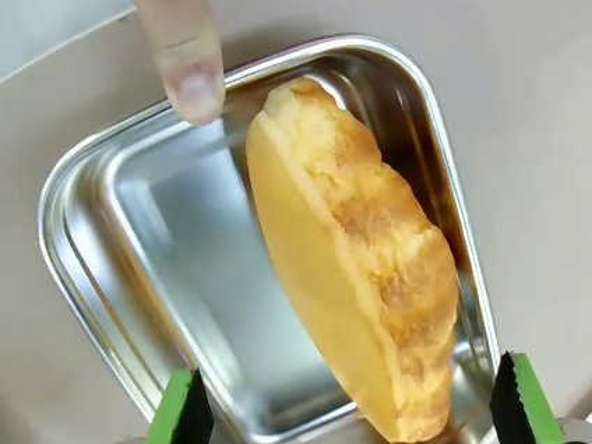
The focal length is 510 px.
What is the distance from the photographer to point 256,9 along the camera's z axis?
0.589ft

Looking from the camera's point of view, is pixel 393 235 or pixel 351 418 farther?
pixel 351 418

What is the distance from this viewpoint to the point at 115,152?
17.8cm

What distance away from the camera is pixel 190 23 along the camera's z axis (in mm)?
113

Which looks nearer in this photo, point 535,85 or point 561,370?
point 535,85

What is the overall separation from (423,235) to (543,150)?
0.376 feet

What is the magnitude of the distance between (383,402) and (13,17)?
3.538ft

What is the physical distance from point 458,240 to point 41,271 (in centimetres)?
16.4

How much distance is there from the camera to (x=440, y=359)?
15.9 cm

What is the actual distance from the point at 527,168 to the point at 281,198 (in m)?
0.135

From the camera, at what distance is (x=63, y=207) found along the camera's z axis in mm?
138

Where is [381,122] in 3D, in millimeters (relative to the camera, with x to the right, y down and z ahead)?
(31, -37, 183)

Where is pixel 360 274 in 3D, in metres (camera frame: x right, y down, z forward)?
(0.019, 0.015, 0.146)

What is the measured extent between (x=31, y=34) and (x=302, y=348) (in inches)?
39.10

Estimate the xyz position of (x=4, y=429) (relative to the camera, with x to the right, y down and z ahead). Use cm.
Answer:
(-14.7, 10.2, 21.0)

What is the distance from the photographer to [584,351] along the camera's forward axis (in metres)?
0.271

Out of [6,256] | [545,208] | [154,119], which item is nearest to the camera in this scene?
[154,119]

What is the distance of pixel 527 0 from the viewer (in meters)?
0.197

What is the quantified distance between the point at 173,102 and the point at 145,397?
0.099 metres

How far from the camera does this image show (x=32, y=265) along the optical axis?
0.190m

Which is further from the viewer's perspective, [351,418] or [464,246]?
[351,418]

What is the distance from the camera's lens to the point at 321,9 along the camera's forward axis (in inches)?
7.24

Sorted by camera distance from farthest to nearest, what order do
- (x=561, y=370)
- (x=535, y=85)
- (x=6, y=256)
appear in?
(x=561, y=370), (x=535, y=85), (x=6, y=256)
